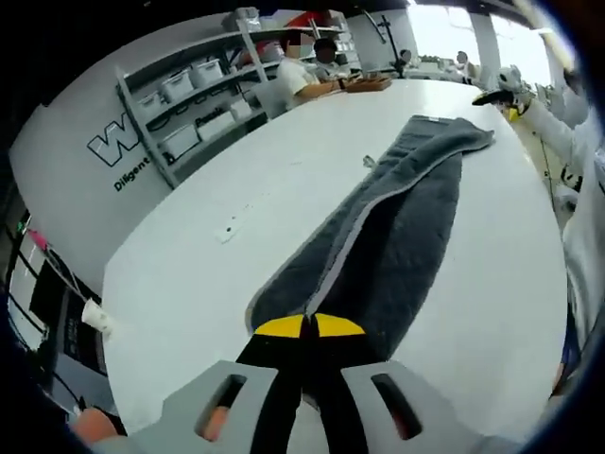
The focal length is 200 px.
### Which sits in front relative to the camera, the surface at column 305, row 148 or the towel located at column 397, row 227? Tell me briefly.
the towel located at column 397, row 227

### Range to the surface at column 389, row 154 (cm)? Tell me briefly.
Its depth is about 38.3 cm.

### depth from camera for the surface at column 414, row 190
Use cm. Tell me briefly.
Roughly 27.9 cm.

